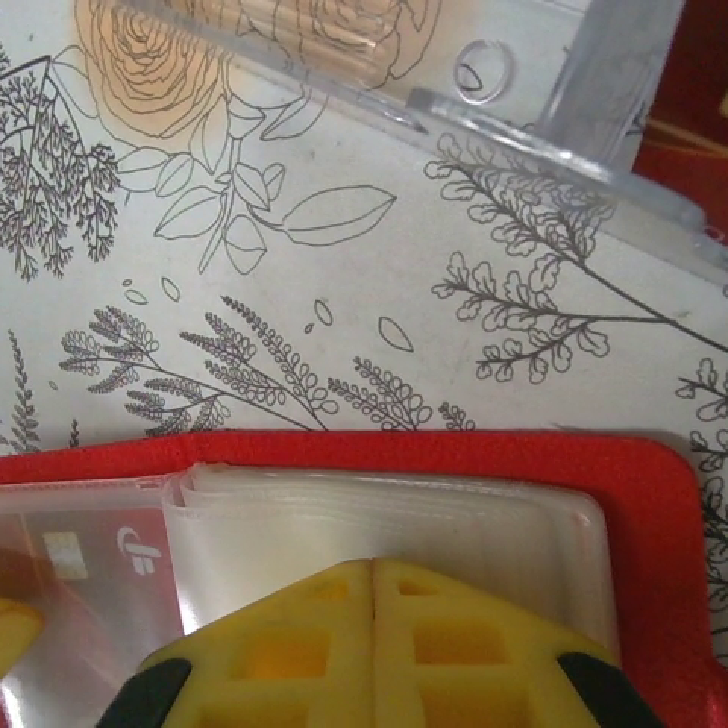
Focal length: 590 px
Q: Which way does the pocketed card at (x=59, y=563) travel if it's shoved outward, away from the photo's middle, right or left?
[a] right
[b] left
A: [b] left
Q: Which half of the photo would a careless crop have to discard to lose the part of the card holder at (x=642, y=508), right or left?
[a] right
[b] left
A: [a] right
